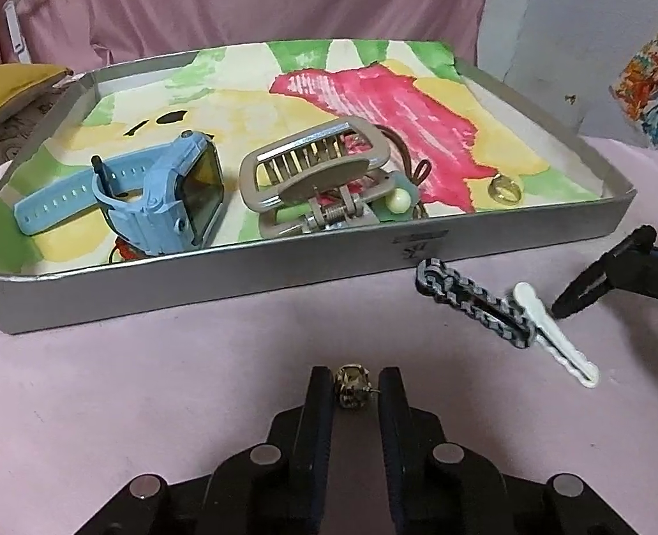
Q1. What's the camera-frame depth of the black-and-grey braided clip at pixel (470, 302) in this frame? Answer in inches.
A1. 5.9 in

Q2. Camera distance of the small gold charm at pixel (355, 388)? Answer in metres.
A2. 0.125 m

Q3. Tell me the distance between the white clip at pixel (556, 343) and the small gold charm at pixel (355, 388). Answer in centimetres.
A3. 9.1 cm

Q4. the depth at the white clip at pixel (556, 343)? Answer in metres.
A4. 0.145 m

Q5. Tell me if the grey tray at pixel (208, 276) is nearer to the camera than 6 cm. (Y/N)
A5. N

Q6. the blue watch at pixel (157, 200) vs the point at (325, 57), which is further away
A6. the point at (325, 57)

